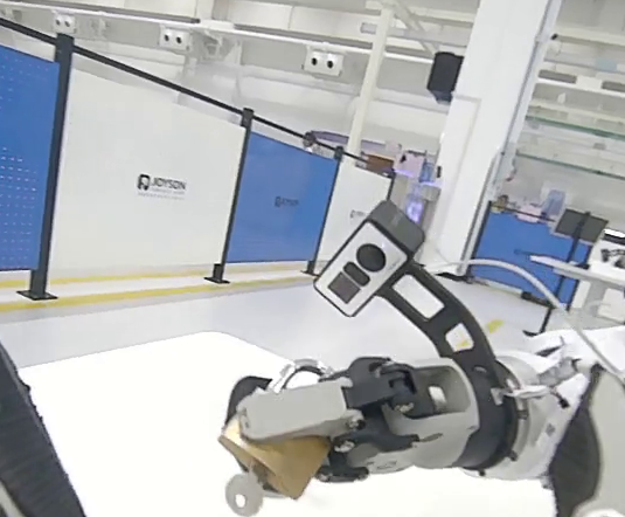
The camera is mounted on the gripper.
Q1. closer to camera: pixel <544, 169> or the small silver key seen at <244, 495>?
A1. the small silver key seen at <244, 495>

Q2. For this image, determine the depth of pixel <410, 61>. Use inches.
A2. approximately 276.3in

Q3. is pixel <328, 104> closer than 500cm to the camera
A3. no

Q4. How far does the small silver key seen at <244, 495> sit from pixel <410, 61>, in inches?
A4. approximately 286.2in

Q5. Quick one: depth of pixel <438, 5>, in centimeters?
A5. approximately 696.4cm

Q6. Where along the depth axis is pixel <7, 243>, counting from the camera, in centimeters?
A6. approximately 249.8cm

